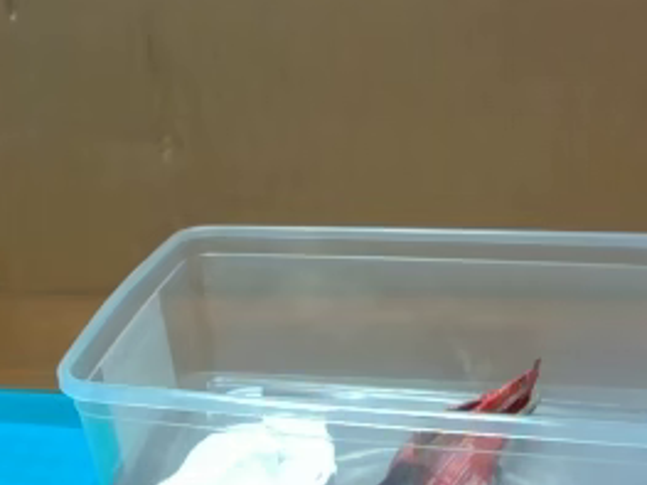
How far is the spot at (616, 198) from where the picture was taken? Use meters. 0.600
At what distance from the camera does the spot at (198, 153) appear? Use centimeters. 60.3
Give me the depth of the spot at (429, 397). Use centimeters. 46.9
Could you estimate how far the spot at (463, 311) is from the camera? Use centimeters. 45.8
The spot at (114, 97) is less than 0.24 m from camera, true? No.
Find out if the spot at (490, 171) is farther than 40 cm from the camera Yes.
